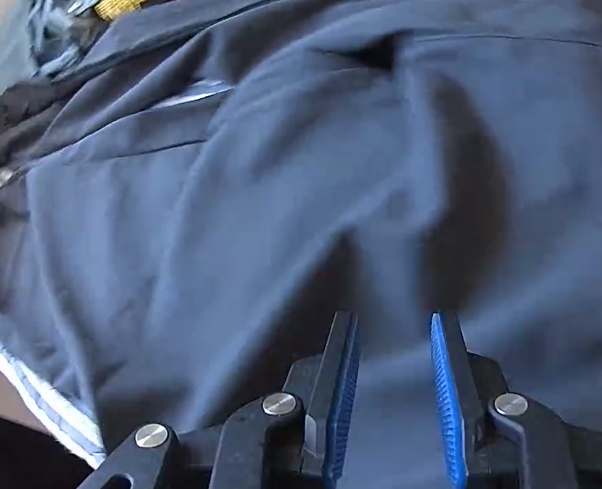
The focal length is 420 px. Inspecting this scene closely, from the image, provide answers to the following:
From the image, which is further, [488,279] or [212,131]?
[212,131]

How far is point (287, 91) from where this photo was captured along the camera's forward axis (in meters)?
0.240

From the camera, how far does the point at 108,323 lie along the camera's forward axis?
0.816 ft

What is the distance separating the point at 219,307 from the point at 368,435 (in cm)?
10.1

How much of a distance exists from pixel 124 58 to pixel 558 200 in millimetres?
387

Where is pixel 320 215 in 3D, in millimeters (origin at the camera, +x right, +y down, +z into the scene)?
(10, -14, 209)

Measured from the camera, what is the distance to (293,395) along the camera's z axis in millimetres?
82

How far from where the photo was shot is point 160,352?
22.3 centimetres

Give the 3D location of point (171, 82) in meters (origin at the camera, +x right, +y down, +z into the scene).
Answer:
(-0.111, -0.129, 0.320)

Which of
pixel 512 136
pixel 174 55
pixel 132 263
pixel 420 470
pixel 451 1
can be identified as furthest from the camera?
pixel 174 55

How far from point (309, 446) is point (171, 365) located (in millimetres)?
163

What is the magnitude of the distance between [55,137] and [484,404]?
46.1cm

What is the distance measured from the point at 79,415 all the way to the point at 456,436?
238 millimetres

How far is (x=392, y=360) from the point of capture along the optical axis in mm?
163

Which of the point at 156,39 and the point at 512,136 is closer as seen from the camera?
the point at 512,136

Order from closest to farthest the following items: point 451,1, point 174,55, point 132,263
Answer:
point 451,1 → point 132,263 → point 174,55

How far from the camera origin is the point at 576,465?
0.056 m

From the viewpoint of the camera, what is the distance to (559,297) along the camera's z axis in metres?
0.139

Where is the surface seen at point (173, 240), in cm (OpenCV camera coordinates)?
(-7.9, -0.1, 25.1)

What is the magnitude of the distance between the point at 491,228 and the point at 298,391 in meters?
0.114

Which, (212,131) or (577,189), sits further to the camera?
(212,131)

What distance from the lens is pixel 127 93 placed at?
33.8 cm

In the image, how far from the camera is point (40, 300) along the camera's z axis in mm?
293
